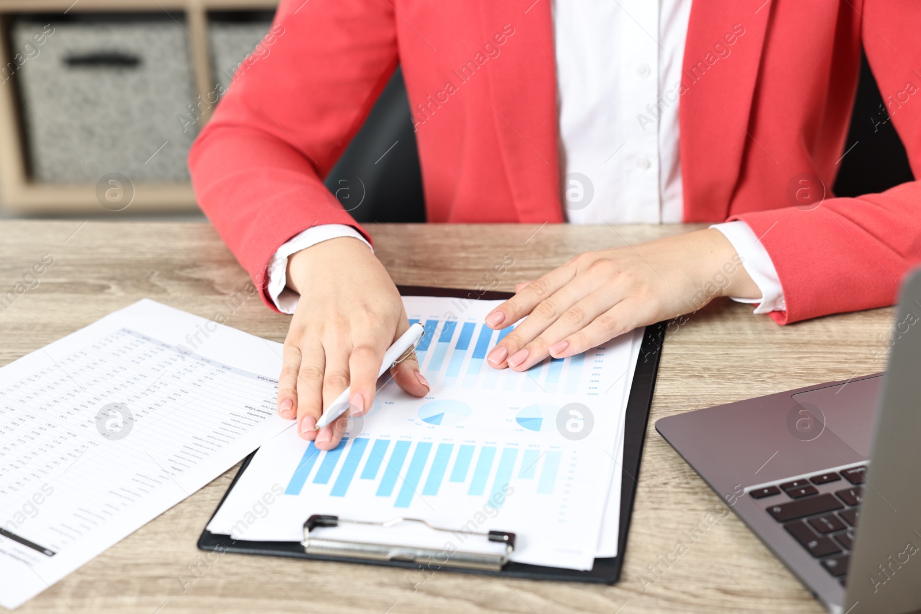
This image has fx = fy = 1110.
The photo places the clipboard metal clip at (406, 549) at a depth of 580 mm.
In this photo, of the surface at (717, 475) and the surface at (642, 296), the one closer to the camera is the surface at (717, 475).
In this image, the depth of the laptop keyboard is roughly 575 mm.
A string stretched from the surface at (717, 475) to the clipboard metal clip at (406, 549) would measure 178 mm.
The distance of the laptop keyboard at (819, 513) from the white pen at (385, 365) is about 284 mm.
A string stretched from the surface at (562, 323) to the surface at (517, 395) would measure 76 mm.
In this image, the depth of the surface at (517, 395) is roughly 708 mm.
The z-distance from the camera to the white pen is 719 mm.
